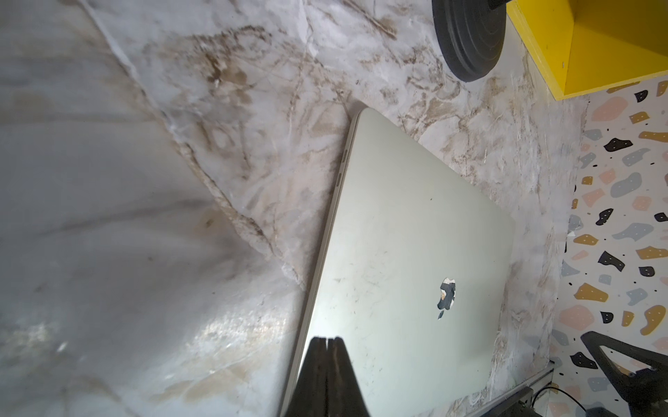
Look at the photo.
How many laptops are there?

There is one laptop.

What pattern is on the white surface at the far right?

Multicoloured terrazzo-style flecks

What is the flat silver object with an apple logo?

A closed laptop

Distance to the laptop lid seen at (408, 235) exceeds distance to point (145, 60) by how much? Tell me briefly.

by 3.7 in

